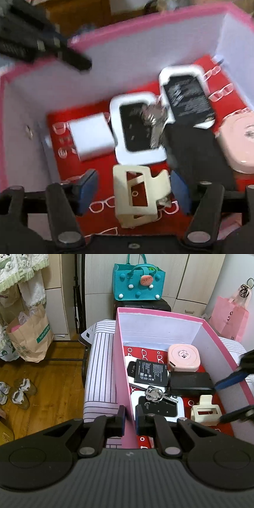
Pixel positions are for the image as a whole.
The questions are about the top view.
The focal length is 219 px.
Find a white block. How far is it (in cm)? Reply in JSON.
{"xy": [90, 138], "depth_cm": 23.8}
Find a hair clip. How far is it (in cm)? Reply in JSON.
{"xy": [137, 192], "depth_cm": 19.8}
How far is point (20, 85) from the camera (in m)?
0.219
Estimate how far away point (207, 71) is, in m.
0.295
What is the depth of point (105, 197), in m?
0.212
